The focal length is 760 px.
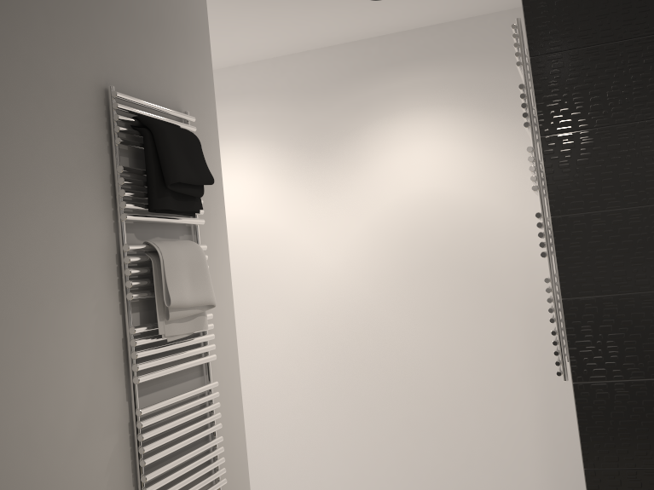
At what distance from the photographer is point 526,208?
3.77m

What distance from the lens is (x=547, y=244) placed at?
265 centimetres

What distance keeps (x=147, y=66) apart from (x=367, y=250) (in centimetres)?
189

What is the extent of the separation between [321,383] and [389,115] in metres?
1.49

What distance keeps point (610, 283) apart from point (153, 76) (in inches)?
65.4

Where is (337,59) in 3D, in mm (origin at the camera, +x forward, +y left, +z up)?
(4090, -56, 1019)

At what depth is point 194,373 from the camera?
253 cm

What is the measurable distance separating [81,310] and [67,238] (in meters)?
0.19

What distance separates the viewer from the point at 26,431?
177cm

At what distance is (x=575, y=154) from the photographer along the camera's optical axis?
256cm

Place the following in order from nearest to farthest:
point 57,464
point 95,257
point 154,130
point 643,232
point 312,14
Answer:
1. point 57,464
2. point 95,257
3. point 154,130
4. point 643,232
5. point 312,14

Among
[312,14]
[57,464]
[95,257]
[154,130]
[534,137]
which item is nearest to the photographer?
[57,464]

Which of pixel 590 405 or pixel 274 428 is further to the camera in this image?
pixel 274 428

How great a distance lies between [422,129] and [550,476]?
5.99 feet

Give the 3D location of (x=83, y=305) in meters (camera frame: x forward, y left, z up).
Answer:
(2.01, 0.64, -0.16)

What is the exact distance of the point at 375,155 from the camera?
4018 mm

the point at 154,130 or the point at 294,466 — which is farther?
the point at 294,466

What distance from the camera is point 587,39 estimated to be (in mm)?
2543

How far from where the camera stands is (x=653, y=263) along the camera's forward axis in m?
2.48

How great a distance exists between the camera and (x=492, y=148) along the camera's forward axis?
382 cm

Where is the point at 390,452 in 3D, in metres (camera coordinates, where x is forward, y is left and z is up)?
(3.99, -0.33, -1.07)

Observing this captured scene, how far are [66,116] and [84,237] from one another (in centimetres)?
33

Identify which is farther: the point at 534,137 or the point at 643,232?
the point at 534,137
